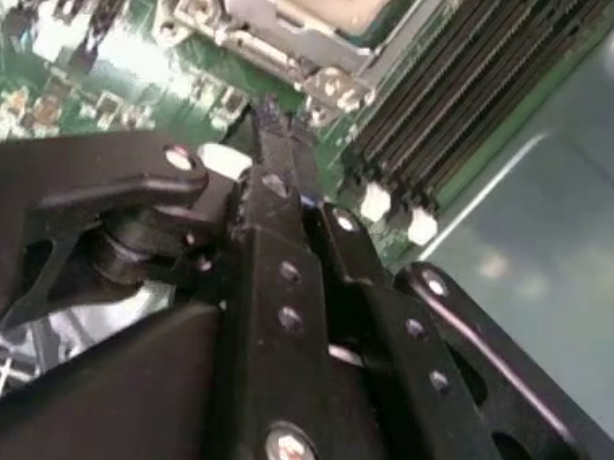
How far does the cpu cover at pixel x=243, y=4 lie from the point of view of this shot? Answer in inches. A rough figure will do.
7 in

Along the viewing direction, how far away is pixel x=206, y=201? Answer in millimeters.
117 mm

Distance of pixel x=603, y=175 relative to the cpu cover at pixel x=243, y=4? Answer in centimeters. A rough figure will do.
11 cm

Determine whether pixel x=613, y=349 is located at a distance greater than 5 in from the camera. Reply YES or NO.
YES

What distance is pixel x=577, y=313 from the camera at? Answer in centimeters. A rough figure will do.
18 cm

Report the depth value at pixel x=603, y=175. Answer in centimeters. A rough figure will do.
19 cm

